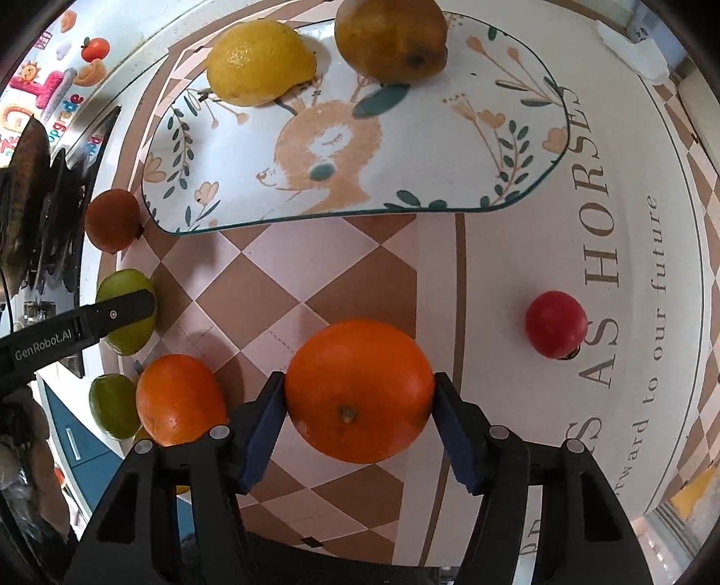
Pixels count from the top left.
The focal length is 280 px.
camera to point <155, 398> distance pls
Round it. Tell me briefly.
Answer: 12 cm, roughly.
Distance of point <218, 454> from the lens? Round it. Answer in a sentence.
Answer: I'd say 6 cm.
For point <160, 130> and point <444, 85>, which is farther from the camera? Answer in a sentence.
Answer: Point <160, 130> is the farther one.
How far back from the lens is point <581, 314>? Round it. Tell me briefly.
Answer: Roughly 10 cm from the viewpoint.
Between point <443, 361> and point <155, 398>, how far is it? Round it. Tell me briefly.
Answer: roughly 16 cm
Quick one: depth of point <377, 100>? Round it. Answer in a sentence.
Answer: It's roughly 13 cm from the lens.
